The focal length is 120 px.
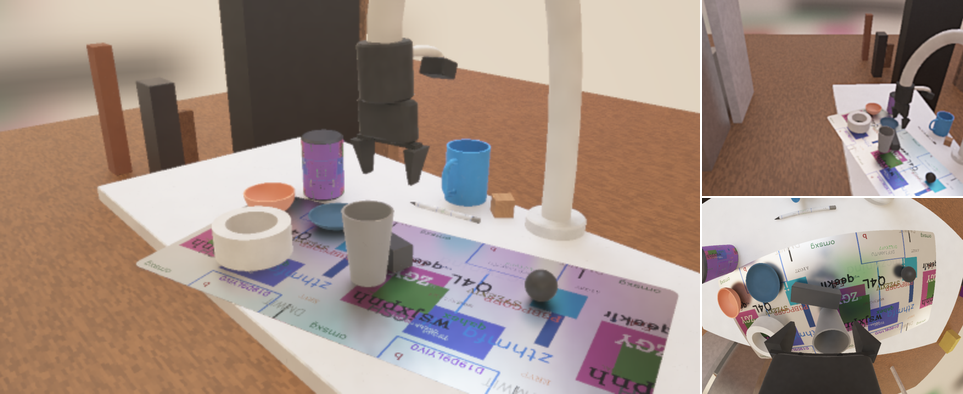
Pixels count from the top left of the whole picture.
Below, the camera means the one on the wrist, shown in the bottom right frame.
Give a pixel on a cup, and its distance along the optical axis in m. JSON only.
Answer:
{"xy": [830, 337], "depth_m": 0.242}

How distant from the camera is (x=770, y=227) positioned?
196 millimetres

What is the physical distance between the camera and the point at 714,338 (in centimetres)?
102.9

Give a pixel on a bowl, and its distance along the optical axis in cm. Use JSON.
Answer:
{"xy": [762, 282], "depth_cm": 23.5}

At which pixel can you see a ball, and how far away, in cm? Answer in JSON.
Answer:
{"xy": [908, 274], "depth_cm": 22.1}

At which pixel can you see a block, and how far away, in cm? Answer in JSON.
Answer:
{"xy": [815, 295], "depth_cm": 22.4}

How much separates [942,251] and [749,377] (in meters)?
1.831

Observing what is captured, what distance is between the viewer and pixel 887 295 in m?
0.274

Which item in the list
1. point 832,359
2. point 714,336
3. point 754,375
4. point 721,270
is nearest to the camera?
point 832,359

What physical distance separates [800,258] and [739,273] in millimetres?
171

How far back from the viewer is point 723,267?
15.9cm

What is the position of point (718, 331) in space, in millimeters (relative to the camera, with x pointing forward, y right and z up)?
(287, -461, -146)

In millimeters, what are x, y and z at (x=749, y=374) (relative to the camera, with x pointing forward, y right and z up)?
(895, -981, -932)

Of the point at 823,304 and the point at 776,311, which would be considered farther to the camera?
the point at 776,311

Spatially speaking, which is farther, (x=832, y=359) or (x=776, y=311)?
(x=776, y=311)

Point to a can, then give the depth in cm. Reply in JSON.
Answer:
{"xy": [718, 261], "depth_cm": 14.0}

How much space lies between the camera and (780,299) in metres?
0.258

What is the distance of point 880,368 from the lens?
186.1 centimetres

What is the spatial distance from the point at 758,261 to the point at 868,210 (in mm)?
274

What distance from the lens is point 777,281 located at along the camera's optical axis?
0.757ft

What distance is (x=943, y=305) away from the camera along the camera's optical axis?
31.6cm

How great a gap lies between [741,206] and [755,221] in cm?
7.8

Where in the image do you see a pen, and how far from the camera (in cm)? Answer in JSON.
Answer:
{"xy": [806, 211], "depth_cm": 18.5}
